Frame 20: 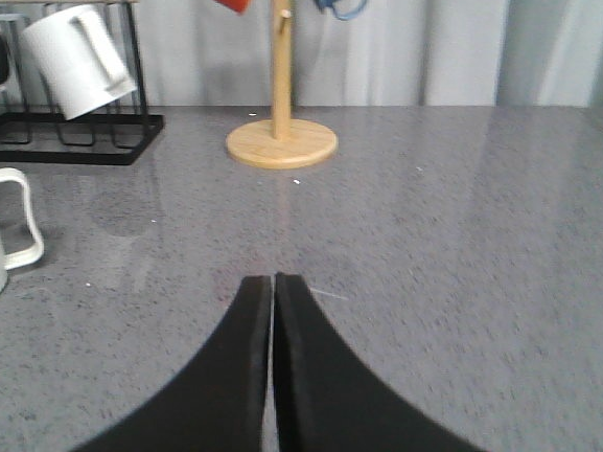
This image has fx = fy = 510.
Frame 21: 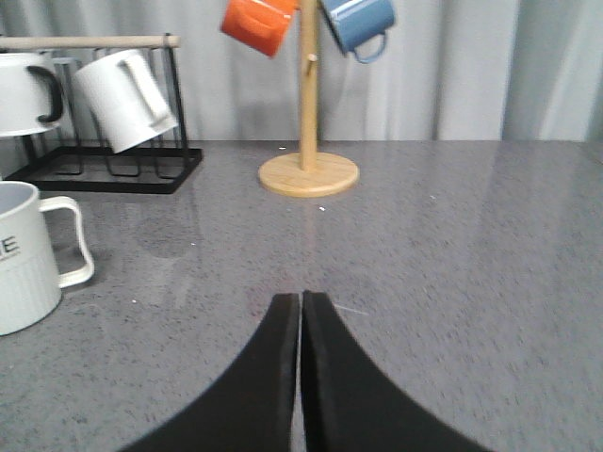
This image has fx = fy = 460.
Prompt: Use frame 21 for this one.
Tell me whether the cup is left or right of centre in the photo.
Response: left

